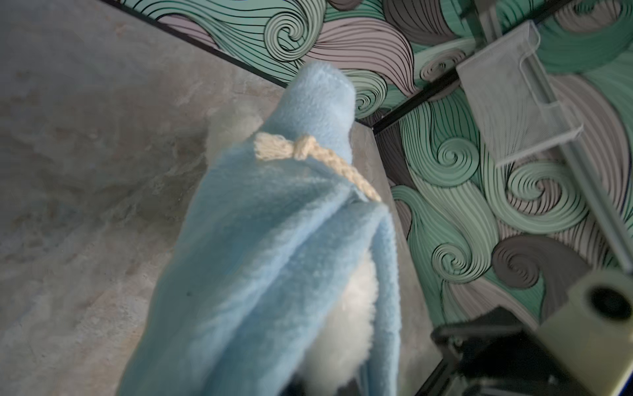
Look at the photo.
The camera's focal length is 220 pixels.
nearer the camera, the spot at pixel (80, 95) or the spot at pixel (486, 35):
The spot at pixel (80, 95)
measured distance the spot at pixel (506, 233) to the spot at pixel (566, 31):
46.8cm
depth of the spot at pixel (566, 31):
52.5cm
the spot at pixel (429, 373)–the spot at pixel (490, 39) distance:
81.5cm
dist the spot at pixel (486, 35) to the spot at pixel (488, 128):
21.5cm
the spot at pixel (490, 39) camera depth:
57.3cm
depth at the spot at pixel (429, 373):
56.1cm
